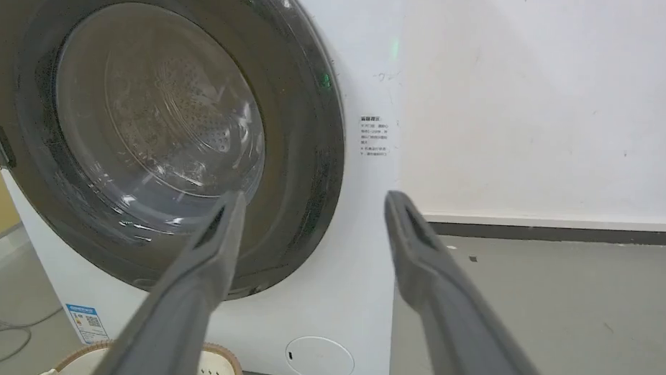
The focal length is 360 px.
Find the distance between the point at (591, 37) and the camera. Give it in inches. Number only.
29.7
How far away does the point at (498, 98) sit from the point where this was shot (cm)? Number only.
83.7
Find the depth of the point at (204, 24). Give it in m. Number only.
0.350
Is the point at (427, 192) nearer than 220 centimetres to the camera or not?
yes
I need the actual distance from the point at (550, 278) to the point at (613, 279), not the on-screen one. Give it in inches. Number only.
5.6
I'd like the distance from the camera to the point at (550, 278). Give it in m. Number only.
0.866
